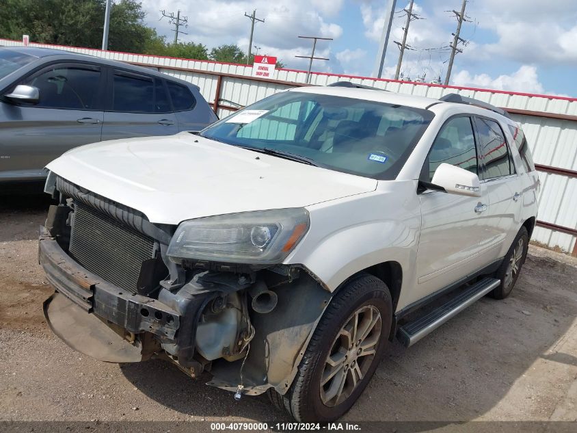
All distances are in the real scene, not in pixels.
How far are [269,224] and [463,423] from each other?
76.8 inches

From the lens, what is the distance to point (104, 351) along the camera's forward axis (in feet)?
8.32

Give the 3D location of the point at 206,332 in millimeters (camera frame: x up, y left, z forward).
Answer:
(-539, 385, 2326)

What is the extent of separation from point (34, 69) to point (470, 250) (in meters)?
4.60

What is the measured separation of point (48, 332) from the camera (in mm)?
3329

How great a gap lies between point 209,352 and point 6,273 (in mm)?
2586

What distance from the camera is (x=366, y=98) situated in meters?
3.77

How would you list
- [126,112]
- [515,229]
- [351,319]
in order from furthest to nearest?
[126,112] > [515,229] > [351,319]

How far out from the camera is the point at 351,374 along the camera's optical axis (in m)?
2.91

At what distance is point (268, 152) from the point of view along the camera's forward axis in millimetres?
3352

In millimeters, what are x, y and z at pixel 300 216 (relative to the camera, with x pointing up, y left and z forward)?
(0, -56, 2318)

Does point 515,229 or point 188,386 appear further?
point 515,229

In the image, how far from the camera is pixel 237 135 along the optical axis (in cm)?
375

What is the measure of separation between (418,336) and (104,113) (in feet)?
14.2

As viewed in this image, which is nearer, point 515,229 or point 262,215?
point 262,215

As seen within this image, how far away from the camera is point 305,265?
2277 millimetres

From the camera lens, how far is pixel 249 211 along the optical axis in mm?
2334

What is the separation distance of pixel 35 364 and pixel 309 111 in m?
2.52

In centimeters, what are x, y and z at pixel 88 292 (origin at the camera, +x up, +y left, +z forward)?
(-37, 99, 246)

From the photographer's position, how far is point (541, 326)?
5.08 metres

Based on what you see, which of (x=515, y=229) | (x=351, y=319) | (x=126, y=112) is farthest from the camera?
(x=126, y=112)

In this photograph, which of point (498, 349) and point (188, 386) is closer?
point (188, 386)

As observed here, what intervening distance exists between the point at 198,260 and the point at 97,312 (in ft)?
2.16
